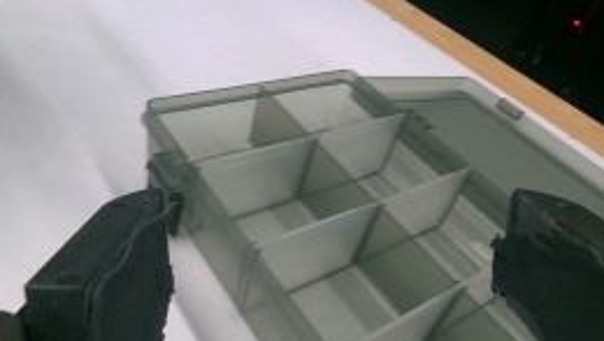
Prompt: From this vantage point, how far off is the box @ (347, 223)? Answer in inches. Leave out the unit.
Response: 8.3

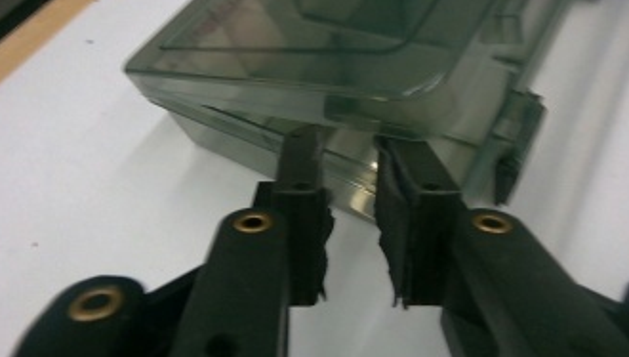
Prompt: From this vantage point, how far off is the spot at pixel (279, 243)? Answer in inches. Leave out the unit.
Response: 2.7

